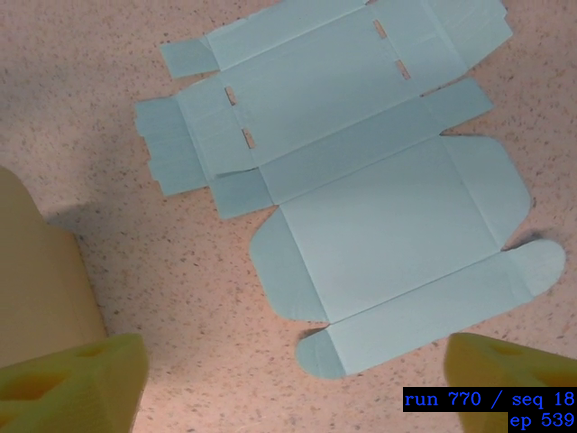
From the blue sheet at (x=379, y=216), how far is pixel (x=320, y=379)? About 13.1 cm.
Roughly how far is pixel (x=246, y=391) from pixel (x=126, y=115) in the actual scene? Estimated: 26.6 cm.
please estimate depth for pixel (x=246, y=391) The depth is 26.7 cm.
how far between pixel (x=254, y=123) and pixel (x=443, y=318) About 21.8 cm, straight-line.
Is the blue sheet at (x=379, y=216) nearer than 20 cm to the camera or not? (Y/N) N
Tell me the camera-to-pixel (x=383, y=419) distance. It's about 25.1 cm away.
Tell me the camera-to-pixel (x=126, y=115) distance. Close to 32.9 cm.
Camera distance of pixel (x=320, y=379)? About 26.1 cm.
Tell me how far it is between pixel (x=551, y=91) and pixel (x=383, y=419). Best guess: 28.7 cm.
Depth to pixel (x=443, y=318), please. Looks like 25.8 cm.
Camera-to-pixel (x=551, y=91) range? Its depth is about 28.2 cm.
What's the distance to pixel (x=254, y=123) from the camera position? 30.8 cm, roughly.
